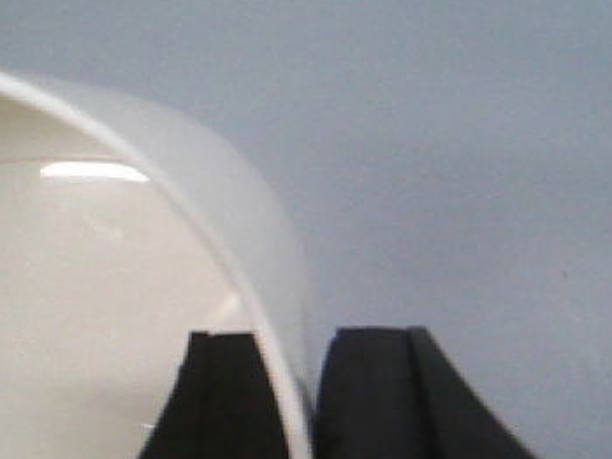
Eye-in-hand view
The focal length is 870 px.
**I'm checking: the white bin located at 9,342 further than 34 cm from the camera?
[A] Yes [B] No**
[B]

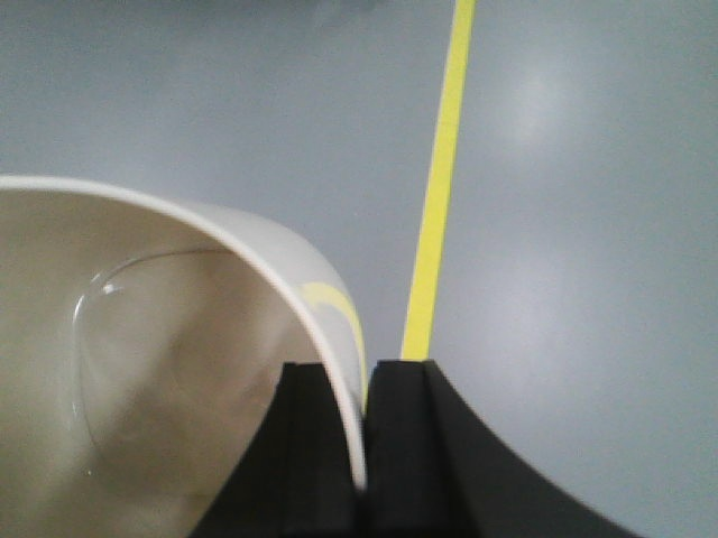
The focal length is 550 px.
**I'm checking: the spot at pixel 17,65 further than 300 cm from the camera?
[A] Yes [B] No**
[B]

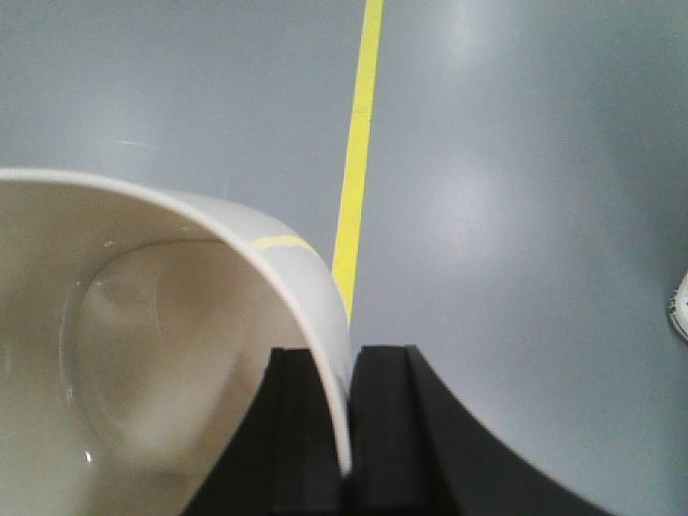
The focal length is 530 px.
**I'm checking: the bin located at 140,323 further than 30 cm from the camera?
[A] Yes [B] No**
[B]

